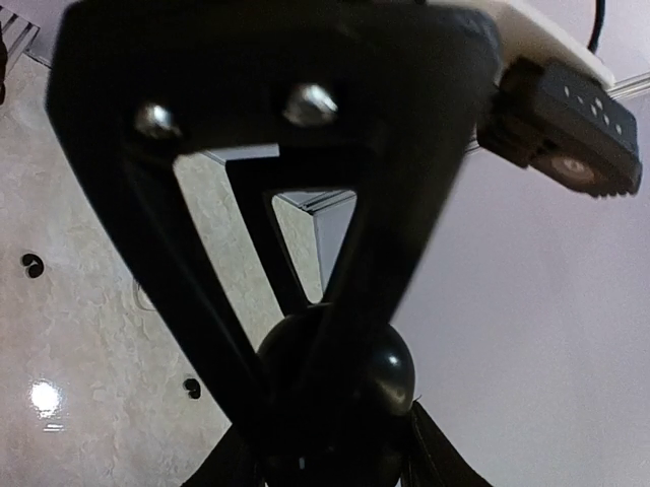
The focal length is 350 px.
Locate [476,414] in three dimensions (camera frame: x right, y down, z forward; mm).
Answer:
(287, 329, 564)

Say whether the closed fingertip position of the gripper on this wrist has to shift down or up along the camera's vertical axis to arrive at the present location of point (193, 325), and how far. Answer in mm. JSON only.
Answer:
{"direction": "up", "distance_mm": 39}

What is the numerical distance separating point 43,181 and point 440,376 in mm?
720

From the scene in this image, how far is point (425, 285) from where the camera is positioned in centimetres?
69.6

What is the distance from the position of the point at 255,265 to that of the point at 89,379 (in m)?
0.36

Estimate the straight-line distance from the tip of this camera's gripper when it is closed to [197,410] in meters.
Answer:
0.39

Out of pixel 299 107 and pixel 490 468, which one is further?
pixel 490 468

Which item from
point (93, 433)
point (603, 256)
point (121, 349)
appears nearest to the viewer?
point (93, 433)

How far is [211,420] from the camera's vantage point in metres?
0.41

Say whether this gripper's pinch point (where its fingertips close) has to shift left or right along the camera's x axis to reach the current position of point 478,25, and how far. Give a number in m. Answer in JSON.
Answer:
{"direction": "right", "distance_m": 0.017}

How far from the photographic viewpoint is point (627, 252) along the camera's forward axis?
0.49 m

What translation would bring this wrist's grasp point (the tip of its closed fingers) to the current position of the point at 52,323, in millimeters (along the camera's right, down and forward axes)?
(-285, 31, 181)

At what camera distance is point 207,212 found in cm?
53.9

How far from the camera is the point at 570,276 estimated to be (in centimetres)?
54.2

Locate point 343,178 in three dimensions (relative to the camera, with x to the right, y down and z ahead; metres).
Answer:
(0.006, -0.023, 0.125)

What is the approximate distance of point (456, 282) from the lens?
0.66 m

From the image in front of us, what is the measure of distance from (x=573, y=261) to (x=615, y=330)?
0.524 feet

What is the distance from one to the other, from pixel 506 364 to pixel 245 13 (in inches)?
26.96

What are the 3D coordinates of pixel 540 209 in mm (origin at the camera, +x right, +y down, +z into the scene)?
(431, -66, 604)

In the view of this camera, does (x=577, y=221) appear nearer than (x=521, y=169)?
Yes

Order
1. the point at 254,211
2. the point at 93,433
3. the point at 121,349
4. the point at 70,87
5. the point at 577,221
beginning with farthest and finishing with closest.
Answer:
1. the point at 577,221
2. the point at 121,349
3. the point at 93,433
4. the point at 254,211
5. the point at 70,87

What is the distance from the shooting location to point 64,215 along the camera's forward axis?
12.56 inches

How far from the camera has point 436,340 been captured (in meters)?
0.65

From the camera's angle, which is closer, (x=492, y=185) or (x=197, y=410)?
(x=197, y=410)

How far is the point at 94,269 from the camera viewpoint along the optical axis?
1.114 feet

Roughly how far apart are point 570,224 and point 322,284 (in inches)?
22.04

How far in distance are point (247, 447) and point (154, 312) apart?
384 millimetres
